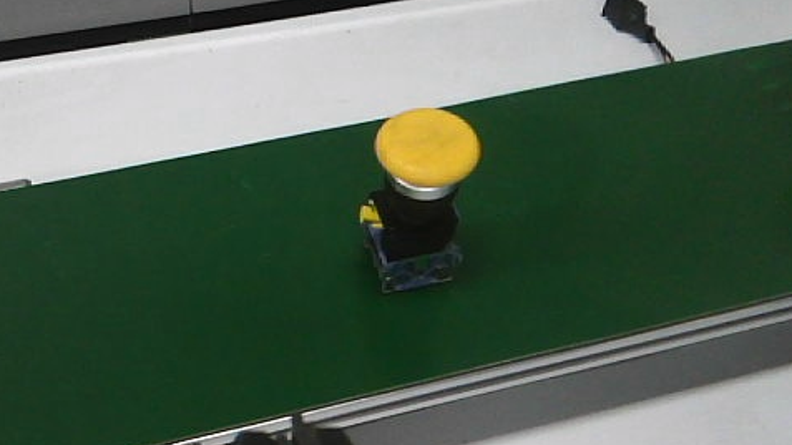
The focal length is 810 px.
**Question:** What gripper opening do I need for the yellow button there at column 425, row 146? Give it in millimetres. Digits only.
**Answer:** 37

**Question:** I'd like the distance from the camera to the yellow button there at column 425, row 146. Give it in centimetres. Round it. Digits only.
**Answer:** 29

